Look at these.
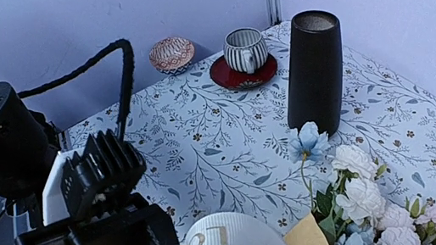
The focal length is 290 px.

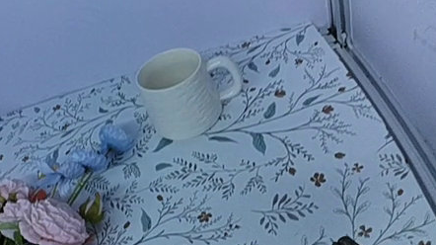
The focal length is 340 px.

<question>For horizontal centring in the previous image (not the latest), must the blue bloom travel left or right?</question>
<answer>Left</answer>
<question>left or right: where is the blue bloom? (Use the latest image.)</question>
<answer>Left</answer>
